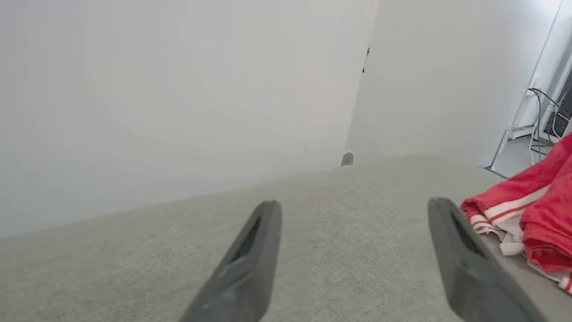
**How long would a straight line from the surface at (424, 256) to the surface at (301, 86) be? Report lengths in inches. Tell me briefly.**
My estimate is 13.5 inches.

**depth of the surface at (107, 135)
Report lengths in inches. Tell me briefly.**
17.2 inches from the camera.

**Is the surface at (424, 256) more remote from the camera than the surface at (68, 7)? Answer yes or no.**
no

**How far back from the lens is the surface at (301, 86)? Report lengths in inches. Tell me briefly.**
22.0 inches, roughly.

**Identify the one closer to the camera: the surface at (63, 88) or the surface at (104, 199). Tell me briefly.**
The surface at (63, 88), I think.

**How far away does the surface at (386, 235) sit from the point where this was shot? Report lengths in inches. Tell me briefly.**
The depth is 12.1 inches.

